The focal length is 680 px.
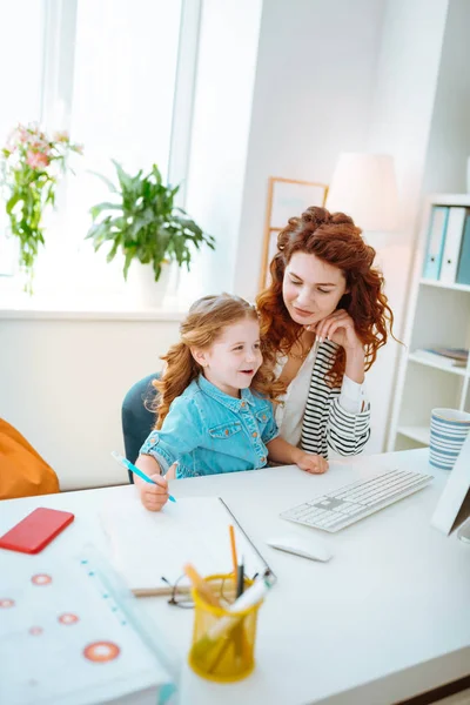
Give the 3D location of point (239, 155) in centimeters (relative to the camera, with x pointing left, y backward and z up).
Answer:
(-2, -291, 84)

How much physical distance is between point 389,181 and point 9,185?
1.51m

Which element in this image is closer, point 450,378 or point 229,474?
point 229,474

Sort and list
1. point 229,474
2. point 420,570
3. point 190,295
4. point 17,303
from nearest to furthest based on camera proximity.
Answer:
point 420,570, point 229,474, point 17,303, point 190,295

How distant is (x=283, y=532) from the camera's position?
46.3 inches

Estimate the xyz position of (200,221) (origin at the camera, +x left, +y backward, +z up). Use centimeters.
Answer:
(16, -318, 61)

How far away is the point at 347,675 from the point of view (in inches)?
32.0

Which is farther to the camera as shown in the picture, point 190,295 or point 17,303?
point 190,295

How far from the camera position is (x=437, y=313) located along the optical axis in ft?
9.77

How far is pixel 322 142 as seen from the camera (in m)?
3.05

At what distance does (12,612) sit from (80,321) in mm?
1989

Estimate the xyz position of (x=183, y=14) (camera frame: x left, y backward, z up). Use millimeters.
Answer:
(231, -3088, 1524)

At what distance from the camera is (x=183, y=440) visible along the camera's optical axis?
56.4 inches

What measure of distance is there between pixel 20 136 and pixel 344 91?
1.42 meters

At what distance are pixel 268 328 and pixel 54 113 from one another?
1.66 meters

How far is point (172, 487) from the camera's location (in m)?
1.32

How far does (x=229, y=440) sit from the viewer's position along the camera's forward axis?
4.98 feet

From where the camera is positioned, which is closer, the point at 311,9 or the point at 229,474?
the point at 229,474

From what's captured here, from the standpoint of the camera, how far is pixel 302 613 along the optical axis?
93 cm

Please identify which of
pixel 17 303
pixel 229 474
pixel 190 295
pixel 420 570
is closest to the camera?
pixel 420 570

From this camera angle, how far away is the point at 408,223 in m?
2.93

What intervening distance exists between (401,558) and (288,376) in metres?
0.77

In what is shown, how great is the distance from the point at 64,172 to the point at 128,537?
207cm
